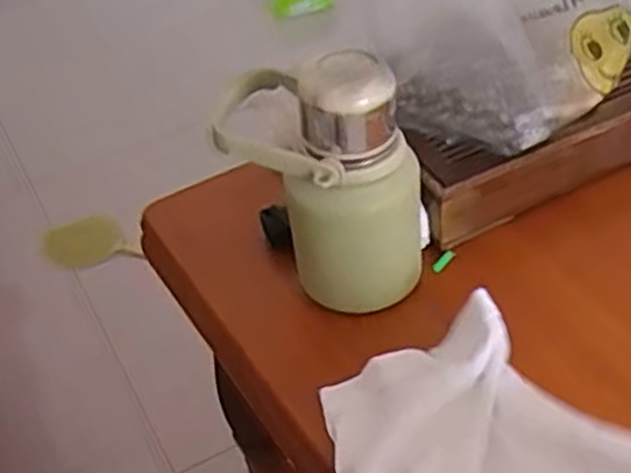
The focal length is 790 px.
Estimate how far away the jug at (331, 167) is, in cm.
59.7
